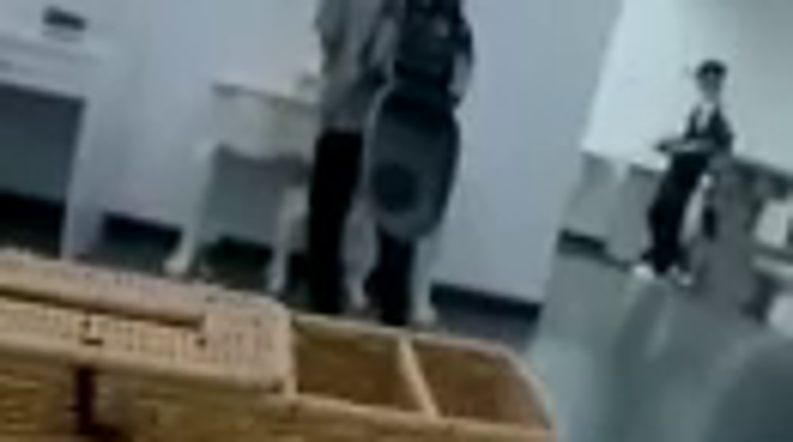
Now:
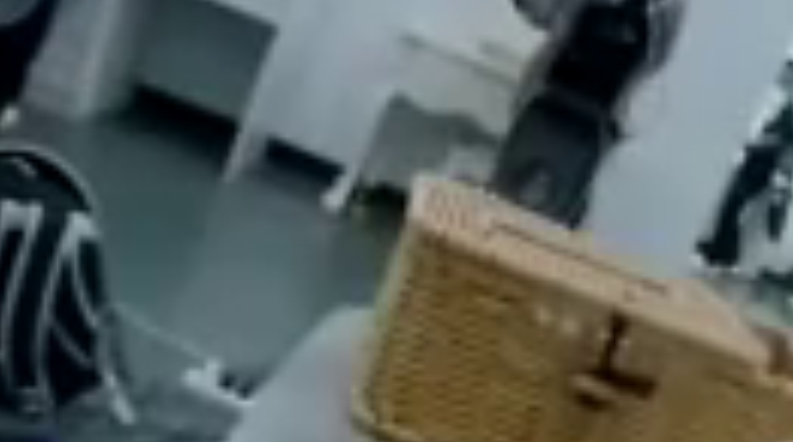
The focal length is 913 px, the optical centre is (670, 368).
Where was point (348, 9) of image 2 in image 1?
[157, 68]
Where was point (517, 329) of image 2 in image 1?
out of view
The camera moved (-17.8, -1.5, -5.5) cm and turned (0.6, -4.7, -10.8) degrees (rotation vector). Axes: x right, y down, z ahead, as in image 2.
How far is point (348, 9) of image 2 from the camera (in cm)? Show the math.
Match in image 1: (157, 68)
Lens distortion: too large to triangulate
Depth by eye ≈ 341.2 cm
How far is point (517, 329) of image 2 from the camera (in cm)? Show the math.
Match in image 1: out of view, so can't triangulate
Depth by eye ≈ 39.0 cm
